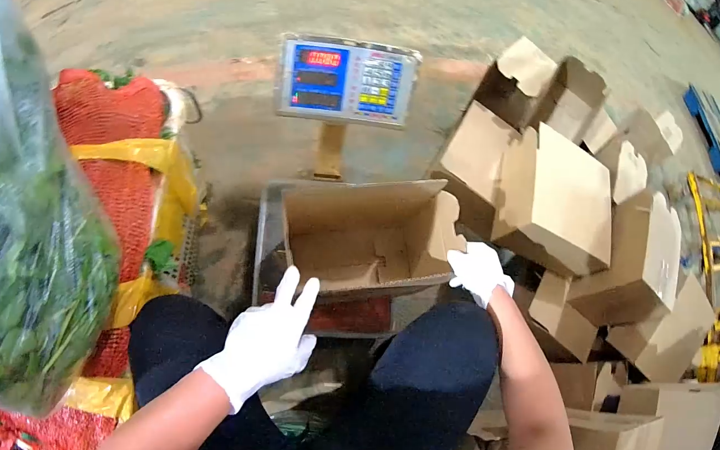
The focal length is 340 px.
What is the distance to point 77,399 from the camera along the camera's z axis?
0.300 metres

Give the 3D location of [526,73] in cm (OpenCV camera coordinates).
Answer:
(44.3, -38.3, 74.2)

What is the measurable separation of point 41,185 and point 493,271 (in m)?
0.542

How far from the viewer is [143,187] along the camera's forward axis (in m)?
0.375

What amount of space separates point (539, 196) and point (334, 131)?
0.452m

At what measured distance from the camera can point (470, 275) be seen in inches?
17.88

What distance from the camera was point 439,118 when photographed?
0.937 metres

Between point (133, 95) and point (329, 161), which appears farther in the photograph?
point (329, 161)

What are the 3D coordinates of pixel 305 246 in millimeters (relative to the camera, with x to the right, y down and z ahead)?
(-108, 43, 679)

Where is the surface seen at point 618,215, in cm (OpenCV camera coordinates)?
(65.3, -1.8, 67.1)

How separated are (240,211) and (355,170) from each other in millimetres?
298

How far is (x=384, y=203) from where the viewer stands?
24.03 inches

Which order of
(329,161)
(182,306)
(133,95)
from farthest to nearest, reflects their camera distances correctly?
(329,161) → (133,95) → (182,306)

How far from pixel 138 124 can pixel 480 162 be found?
2.287ft

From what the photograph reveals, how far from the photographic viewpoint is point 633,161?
73.0cm

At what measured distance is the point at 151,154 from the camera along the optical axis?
40.5 cm

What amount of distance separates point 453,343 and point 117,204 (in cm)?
49.9

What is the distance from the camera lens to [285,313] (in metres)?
0.362

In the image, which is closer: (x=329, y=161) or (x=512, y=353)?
(x=512, y=353)

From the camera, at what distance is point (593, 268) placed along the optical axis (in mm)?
606

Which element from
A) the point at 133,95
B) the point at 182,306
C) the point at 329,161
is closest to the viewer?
the point at 182,306

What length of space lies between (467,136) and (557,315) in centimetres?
47.9
